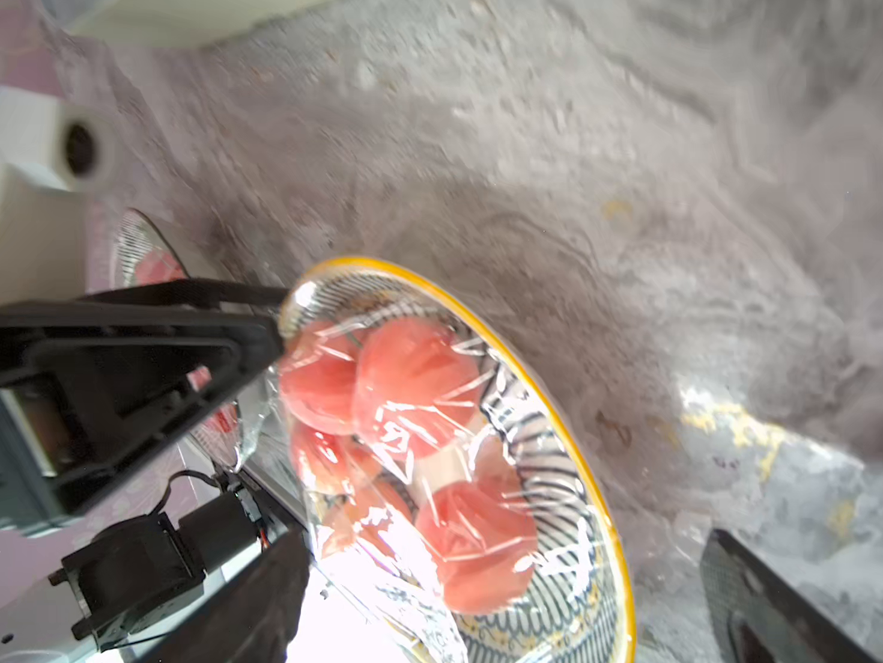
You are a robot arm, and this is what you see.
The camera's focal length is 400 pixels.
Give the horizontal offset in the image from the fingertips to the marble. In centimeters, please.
That's 5.9cm to the right.

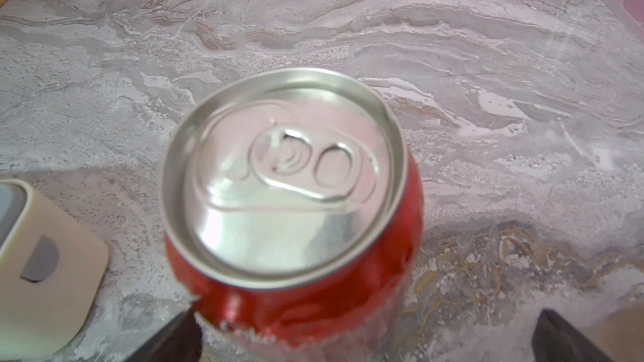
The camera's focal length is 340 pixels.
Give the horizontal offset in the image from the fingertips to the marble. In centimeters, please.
That's 13.4cm to the right.

